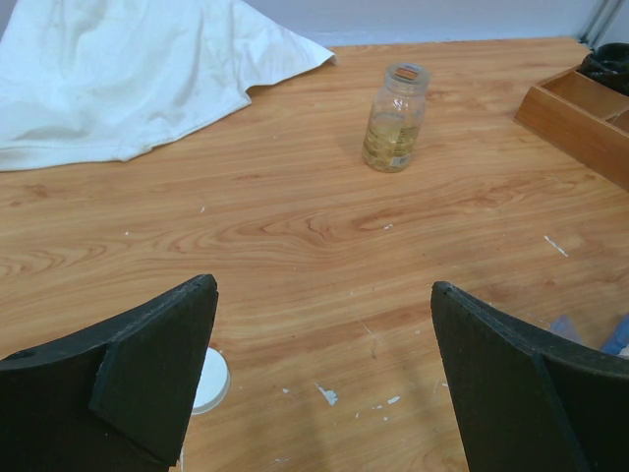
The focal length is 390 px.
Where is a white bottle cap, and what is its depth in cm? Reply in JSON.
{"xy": [208, 380], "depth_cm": 23.5}
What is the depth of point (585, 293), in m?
0.32
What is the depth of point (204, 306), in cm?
13.9
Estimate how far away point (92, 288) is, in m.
0.28
